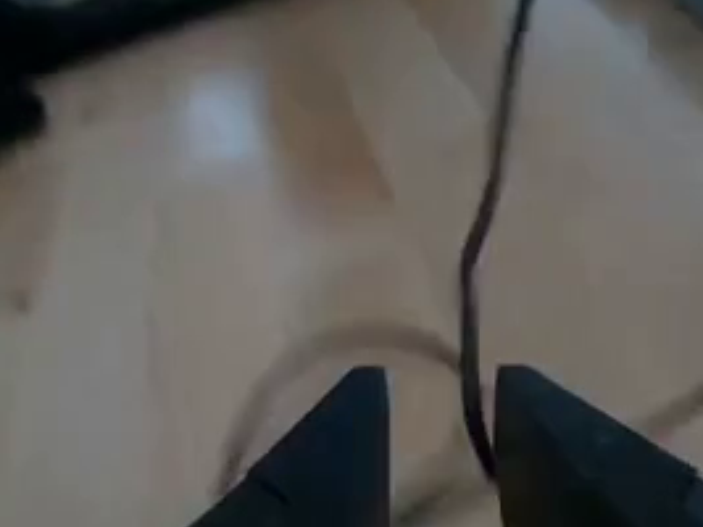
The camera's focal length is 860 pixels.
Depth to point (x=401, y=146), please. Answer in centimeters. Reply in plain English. The distance between the lens and point (x=401, y=146) is 31.4 centimeters.
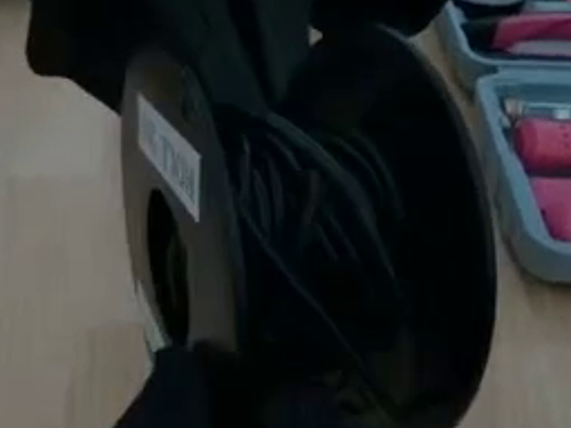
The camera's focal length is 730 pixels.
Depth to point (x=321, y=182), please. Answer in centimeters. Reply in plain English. The distance between the lens and point (x=321, y=182) is 12.8 centimeters.
